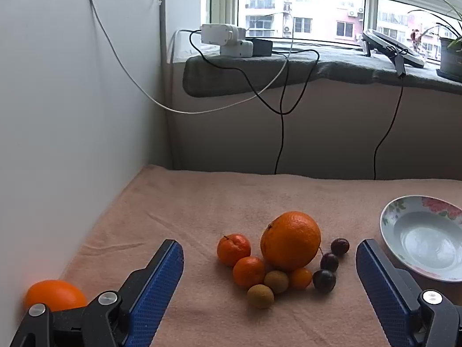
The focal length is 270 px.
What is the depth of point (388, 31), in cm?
116.8
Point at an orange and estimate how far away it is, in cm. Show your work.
Pixel: (291, 240)
Edge pixels: (273, 266), (309, 215)
Apparent span = √((309 - 273)² + (266 - 215)²) = 62 px
Actual span ≈ 7.0 cm
Distance = focal length · actual span / apparent span = 270 · 7.0 / 62 = 30.5 cm
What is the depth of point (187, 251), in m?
0.33
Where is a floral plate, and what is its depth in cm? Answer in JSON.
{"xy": [430, 234], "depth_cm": 35.0}
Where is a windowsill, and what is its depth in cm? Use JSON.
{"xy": [345, 65], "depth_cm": 53.8}
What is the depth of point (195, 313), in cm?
24.7
